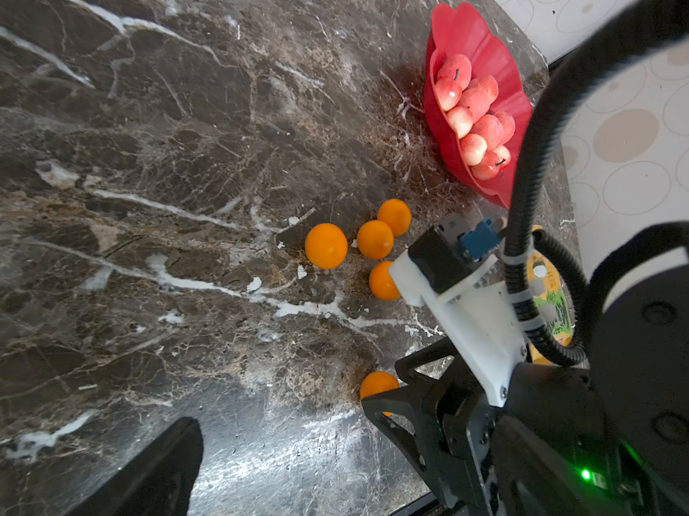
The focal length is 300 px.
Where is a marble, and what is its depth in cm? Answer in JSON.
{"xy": [147, 139], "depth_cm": 18.7}
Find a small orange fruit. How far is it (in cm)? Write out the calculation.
Pixel: (324, 240)
Opposite edges: (311, 230), (342, 261)
Apparent size = √((342 - 311)² + (261 - 230)²) = 44 px
True size ≈ 3.2 cm
Depth = focal length × true size / apparent size = 300 × 3.2 / 44 = 21.8 cm
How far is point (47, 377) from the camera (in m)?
0.15
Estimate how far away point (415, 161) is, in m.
0.34
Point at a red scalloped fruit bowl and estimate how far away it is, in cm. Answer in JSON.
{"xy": [461, 34], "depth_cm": 38.5}
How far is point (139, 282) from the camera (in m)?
0.17
